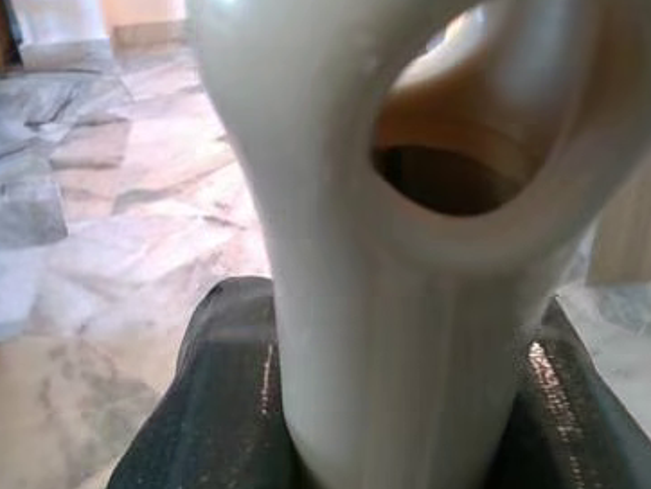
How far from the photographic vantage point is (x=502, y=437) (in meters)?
0.069

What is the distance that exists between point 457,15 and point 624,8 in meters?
0.013

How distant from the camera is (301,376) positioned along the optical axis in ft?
0.196

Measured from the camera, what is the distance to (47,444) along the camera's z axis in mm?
1105

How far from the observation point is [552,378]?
0.242 ft

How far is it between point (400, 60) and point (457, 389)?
0.026 meters

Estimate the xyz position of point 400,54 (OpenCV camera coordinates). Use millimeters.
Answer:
(5, -14, 54)

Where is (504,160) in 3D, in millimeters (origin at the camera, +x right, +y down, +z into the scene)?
(15, -7, 63)

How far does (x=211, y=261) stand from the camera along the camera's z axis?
4.976 feet

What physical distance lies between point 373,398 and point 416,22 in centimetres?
2.8

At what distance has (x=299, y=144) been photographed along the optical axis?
5.7cm

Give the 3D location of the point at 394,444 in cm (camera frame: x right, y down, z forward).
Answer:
(0.6, 1.7, 6.1)

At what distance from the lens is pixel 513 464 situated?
6.7 cm

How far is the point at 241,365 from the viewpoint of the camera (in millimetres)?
72

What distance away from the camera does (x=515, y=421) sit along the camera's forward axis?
7.0cm
